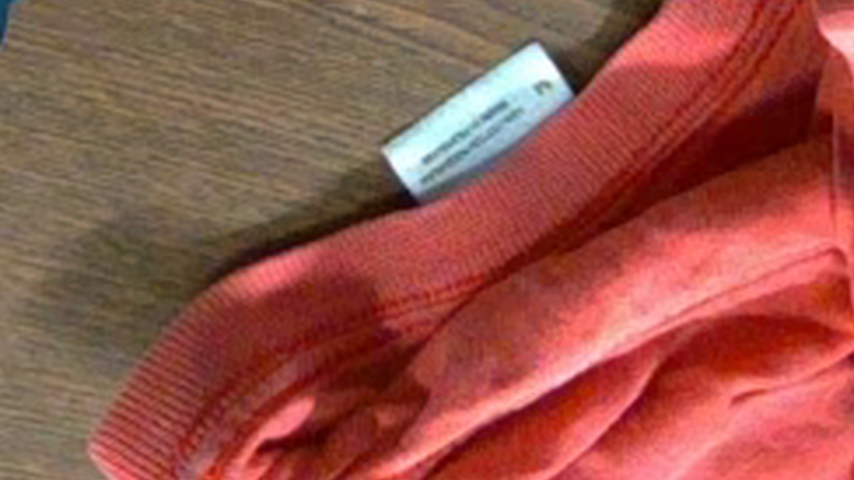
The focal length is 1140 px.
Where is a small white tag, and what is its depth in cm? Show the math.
Pixel: (488, 117)
Endpoints: (401, 181), (555, 71)
Apparent size = √((555 - 401)² + (181 - 71)²) = 189 px
True size ≈ 3.3 cm
Depth = focal length · true size / apparent size = 1140 · 3.3 / 189 = 19.9 cm
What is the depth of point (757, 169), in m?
0.199
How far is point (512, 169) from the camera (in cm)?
19.9
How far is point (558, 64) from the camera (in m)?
0.200
